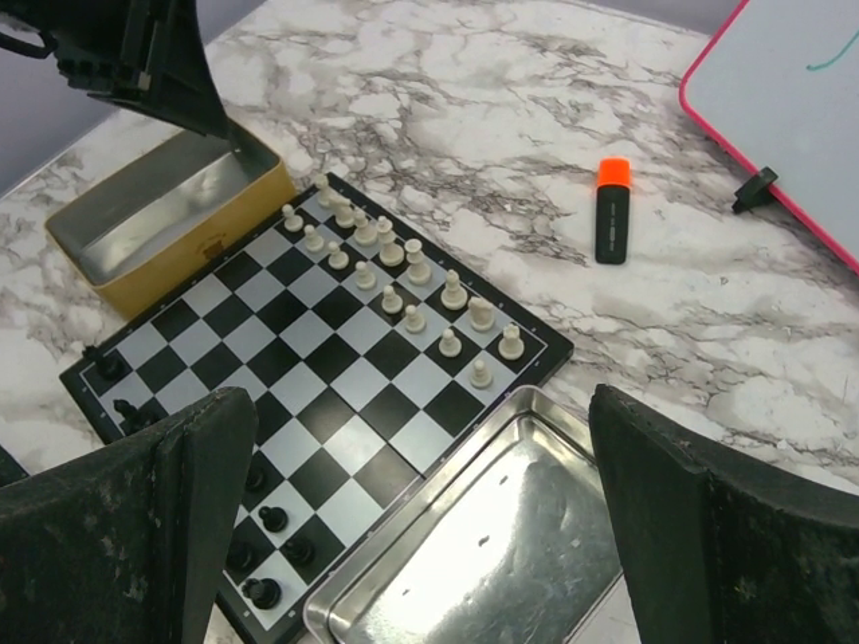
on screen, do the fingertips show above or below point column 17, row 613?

above

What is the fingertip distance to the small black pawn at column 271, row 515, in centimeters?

about 25.3 centimeters

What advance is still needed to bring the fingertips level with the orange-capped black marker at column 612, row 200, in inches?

about 12.1 inches

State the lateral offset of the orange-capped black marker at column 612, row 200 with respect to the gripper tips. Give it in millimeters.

right by 149 millimeters

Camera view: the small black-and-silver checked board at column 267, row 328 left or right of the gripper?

left

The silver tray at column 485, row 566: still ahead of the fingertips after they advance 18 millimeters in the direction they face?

yes

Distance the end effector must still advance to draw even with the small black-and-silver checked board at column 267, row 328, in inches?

about 8.2 inches

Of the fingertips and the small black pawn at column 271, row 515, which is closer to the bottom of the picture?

the small black pawn at column 271, row 515

